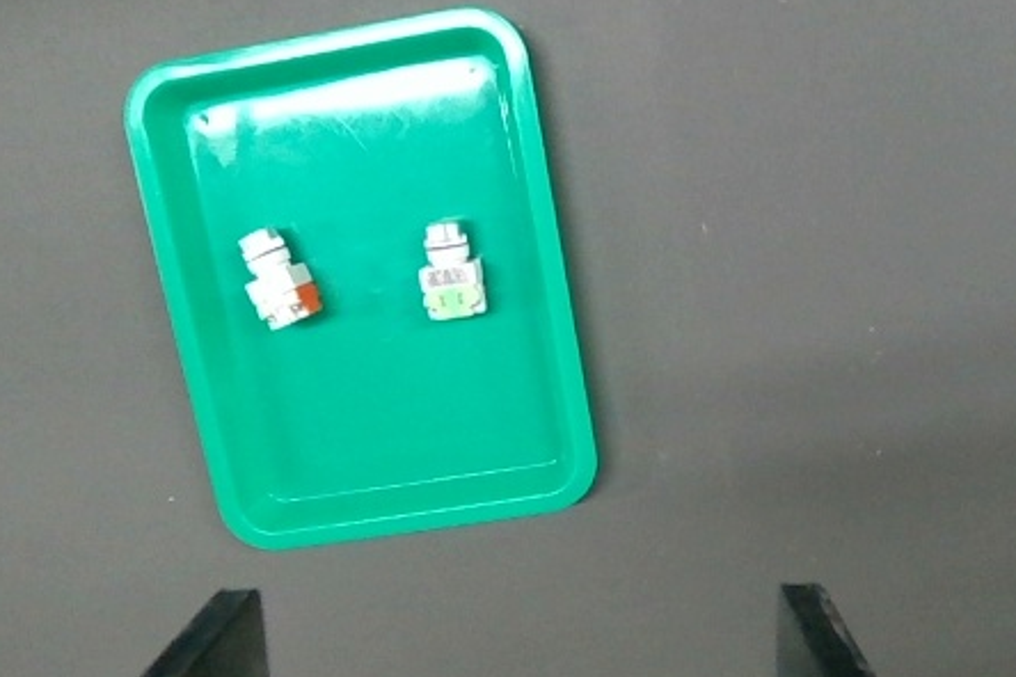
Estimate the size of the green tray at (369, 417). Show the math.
Physical span ≈ 33.1 cm
Opposite edges: (317, 37), (406, 532)
Span in pixels = sqrt((406 - 317)^2 + (532 - 37)^2) = 503 px
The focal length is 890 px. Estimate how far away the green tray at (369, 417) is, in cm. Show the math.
Distance from the camera = focal length * physical span / span in pixels = 890 * 33.1 / 503 = 58.6 cm
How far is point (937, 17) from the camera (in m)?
0.558
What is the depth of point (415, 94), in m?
0.581
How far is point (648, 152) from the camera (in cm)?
58.1
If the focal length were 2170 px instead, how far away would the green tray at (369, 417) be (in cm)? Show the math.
Distance from the camera = focal length * physical span / span in pixels = 2170 * 33.1 / 503 = 142.8 cm
